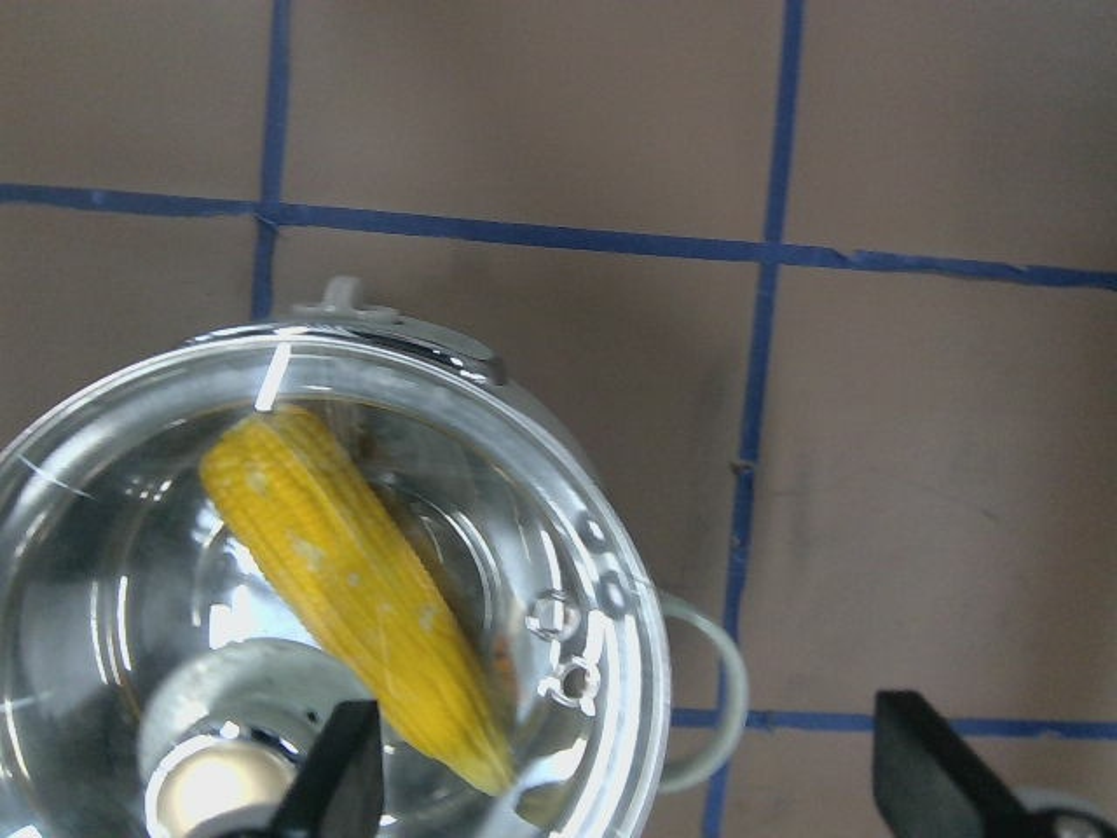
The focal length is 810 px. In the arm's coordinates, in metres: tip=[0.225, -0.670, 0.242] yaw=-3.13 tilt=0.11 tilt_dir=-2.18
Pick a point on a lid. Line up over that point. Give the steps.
Lid: pixel (130, 583)
Going straight down, the gripper lands at: (574, 579)
Offset right in the picture ≈ -0.175 m
Offset up in the picture ≈ -0.008 m
Picture right, in the arm's axes = (cos(yaw), sin(yaw)) = (cos(-3.13), sin(-3.13)) = (-1.000, -0.012)
Picture up, in the arm's axes = (-sin(yaw), cos(yaw)) = (0.012, -1.000)
Move = offset right × picture right + offset up × picture up = -0.175 × (-1.000, -0.012) + (-0.008) × (0.012, -1.000) = (0.175, 0.010) m
New position = tip + move = (0.225, -0.670) + (0.175, 0.010) = (0.400, -0.660) m
Length of the move = √(0.175² + 0.010²) = 0.175 m
Already lined up (within 0.02 m)? 0.175 ≥ 0.02, so no
